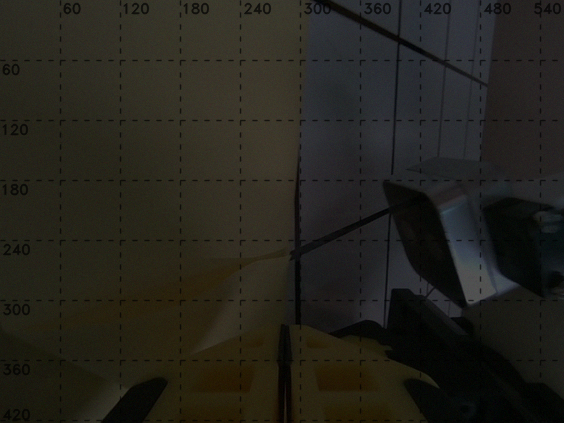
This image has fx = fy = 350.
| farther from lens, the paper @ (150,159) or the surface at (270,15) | The surface at (270,15) |
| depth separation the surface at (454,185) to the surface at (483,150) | 39 cm |
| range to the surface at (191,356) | 7 cm |
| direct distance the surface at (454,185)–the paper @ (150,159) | 8 cm |
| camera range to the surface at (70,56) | 7 cm |
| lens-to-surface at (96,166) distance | 8 cm |
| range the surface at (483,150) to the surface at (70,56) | 54 cm |
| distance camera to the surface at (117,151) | 8 cm |
